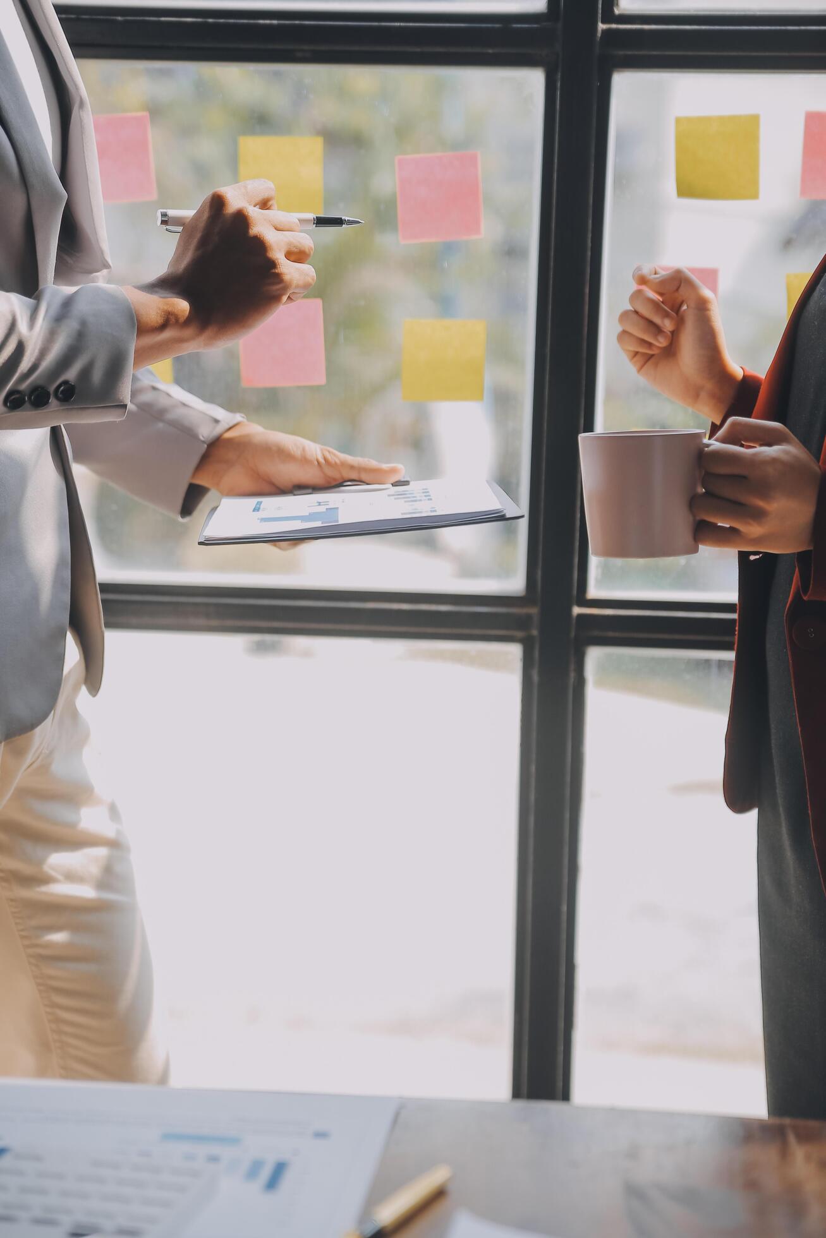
<question>Is the separation between the white ceramic mug at (641,492) and the camera under 50 centimeters? Reply YES or NO.</question>
<answer>NO</answer>
<question>the depth at the spot at (463,767)? Roughly is fine.</question>
<answer>141 centimeters</answer>
<question>At what distance from the camera does the silver ballpoint pen at (303,219) appear? Roughly is fine.</question>
<answer>107 centimeters</answer>
<question>The document with bar chart at (357,510) — depth? Roughly is fine.</question>
<answer>101 centimeters</answer>
<question>In this picture, how far from the camera is the spot at (787,254)? Roughly is fine.</question>
<answer>129 centimeters</answer>
<question>Would you say the spot at (210,1037) sits under 70 centimeters away from the camera? Reply YES or NO.</question>
<answer>NO</answer>
<question>Less than 170 centimeters from the camera: is that where the clipboard is? Reply YES or NO.</question>
<answer>YES</answer>
